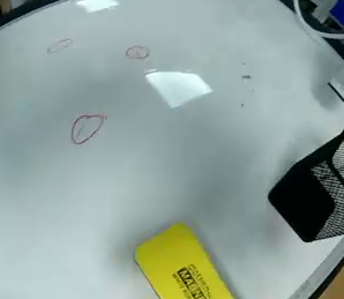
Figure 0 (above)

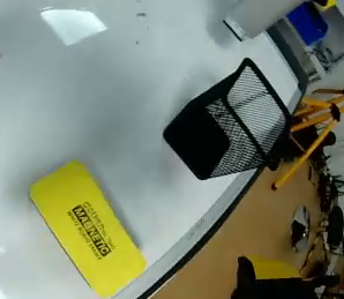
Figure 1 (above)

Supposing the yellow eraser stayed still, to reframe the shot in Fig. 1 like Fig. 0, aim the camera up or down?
up
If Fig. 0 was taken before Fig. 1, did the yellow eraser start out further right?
yes
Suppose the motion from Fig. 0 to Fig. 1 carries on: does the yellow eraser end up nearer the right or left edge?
left
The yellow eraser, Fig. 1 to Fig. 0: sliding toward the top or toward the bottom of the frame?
toward the bottom
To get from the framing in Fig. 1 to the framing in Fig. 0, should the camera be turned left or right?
left
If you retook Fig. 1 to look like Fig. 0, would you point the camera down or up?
up
